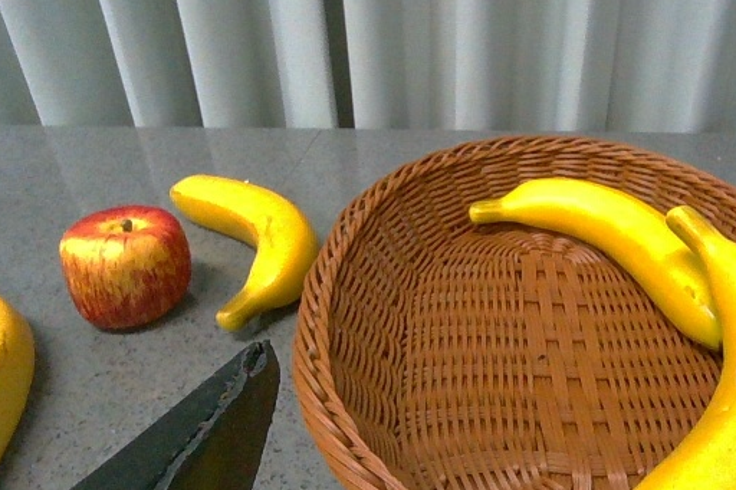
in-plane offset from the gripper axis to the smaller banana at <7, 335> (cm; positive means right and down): -23.2, 12.5
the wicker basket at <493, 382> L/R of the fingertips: right
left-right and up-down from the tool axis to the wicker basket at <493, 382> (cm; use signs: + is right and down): 1.6, 14.7
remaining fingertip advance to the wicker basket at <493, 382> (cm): 13.7
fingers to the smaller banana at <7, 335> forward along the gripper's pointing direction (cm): 14.5
